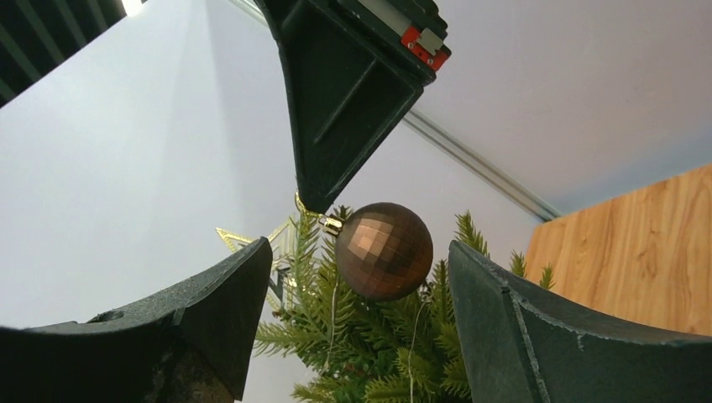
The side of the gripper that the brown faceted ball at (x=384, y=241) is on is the right.
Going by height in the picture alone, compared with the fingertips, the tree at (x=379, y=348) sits lower.
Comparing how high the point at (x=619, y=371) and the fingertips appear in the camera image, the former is lower.
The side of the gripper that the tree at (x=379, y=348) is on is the right.
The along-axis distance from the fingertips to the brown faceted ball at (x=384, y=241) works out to 0.4 in.
